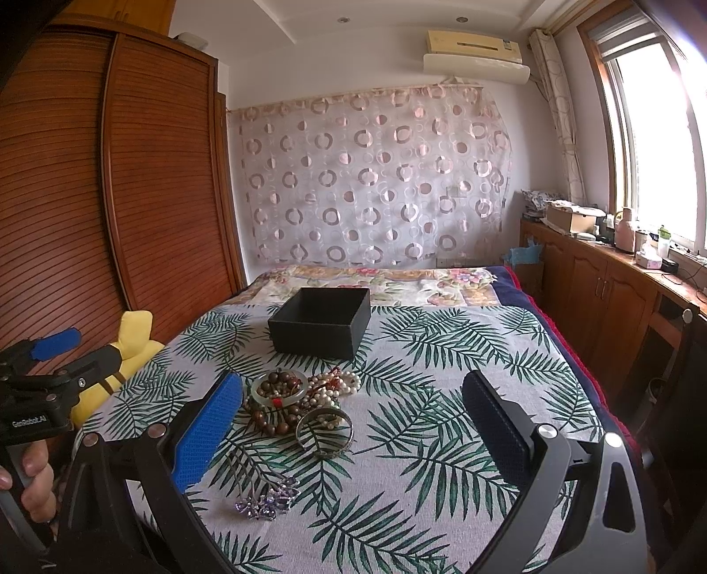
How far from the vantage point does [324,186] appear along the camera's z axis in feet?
6.826

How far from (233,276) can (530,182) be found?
92.82 inches

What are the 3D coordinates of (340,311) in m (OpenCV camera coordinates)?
(-0.021, 0.023, 0.473)

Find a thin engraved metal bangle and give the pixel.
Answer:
(325, 430)

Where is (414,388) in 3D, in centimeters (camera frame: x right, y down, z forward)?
(7.5, 10.9, 30.9)

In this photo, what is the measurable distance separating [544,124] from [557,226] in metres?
1.048

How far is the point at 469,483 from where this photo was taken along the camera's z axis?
0.597ft

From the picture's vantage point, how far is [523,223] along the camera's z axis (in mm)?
1860

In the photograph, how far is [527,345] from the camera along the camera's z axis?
0.345 m

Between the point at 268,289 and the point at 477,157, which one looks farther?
the point at 477,157

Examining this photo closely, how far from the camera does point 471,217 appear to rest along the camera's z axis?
6.474ft

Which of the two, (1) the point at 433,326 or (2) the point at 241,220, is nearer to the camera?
(1) the point at 433,326

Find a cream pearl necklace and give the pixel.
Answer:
[336, 383]

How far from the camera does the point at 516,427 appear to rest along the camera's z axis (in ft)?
0.208

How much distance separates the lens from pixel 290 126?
1.910 metres

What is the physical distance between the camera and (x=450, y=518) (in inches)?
6.13

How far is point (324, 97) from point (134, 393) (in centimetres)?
232.0

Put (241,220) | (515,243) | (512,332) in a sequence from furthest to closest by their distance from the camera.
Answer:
(241,220) > (515,243) > (512,332)

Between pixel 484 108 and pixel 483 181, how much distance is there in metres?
0.637
